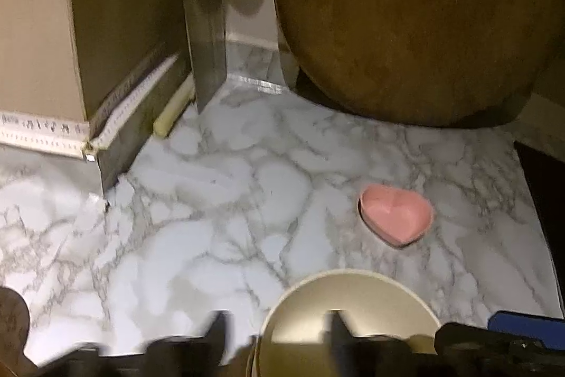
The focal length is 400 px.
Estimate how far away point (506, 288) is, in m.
0.356
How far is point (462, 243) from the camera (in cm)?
38.2
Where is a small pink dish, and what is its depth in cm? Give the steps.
Location: (398, 215)
Opposite edges: (363, 189), (424, 233)
Size in the image = √((424 − 363)² + (233 − 189)²) = 75 px
True size ≈ 7.4 cm
Depth = focal length × true size ÷ size in the image = 400 × 7.4 ÷ 75 = 39.5 cm
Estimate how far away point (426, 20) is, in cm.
36.5
